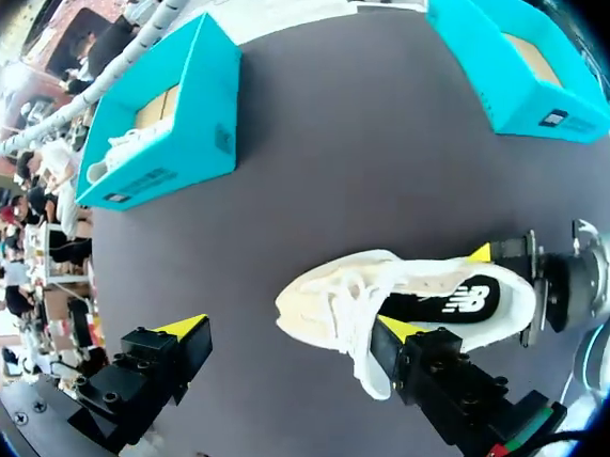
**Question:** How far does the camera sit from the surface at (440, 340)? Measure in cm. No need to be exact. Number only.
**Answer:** 7

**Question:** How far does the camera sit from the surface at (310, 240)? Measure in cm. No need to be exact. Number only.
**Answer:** 29

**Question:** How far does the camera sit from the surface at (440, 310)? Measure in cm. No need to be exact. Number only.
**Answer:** 21

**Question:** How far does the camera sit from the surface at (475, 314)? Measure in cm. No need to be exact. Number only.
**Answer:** 19

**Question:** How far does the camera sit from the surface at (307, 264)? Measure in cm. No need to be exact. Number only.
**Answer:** 29

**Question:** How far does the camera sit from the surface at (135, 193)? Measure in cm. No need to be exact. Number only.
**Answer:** 34

